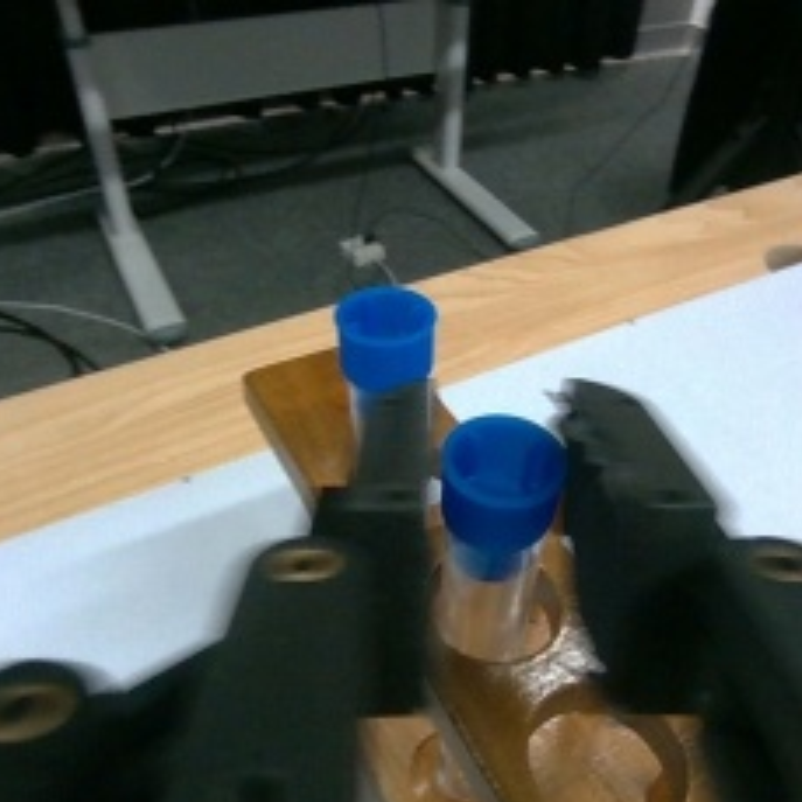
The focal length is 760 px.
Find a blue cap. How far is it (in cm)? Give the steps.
Pixel: (383, 316)
Edges: (341, 339), (432, 339)
Span in pixels = 432 − 341 = 91 px
Physical span ≈ 1.3 cm
Depth = focal length × physical span ÷ span in pixels = 760 × 1.3 ÷ 91 = 10.9 cm
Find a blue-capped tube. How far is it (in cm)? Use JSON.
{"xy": [502, 453], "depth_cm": 9.3}
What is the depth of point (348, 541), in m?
0.08
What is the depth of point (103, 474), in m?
0.28
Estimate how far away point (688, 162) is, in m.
1.50
